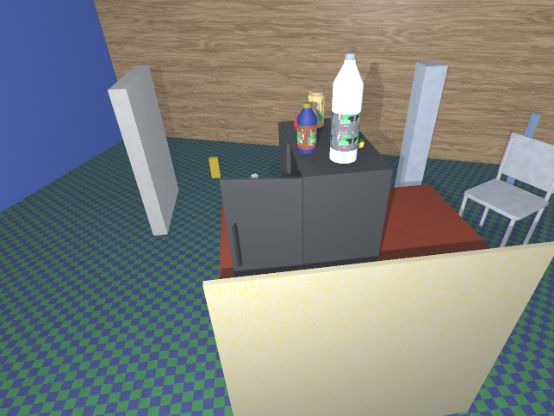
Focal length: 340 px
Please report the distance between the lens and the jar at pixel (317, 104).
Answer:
1.30 m
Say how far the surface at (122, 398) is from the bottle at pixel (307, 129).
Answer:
1.74 m
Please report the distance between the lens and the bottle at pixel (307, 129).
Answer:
1.11 m
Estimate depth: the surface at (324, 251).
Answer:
1.19 m
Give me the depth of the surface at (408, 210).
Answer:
1.66 m
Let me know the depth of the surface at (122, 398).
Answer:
1.85 m
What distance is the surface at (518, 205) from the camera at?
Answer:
2.42 m
